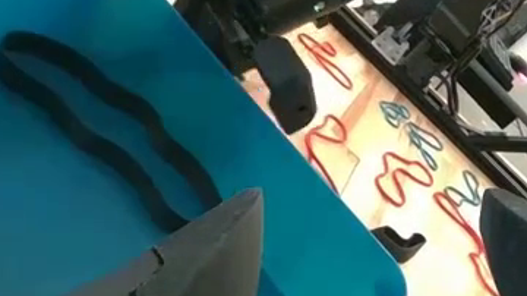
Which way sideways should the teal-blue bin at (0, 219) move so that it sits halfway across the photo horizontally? Right.
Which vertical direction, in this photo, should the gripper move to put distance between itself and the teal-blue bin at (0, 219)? Up.
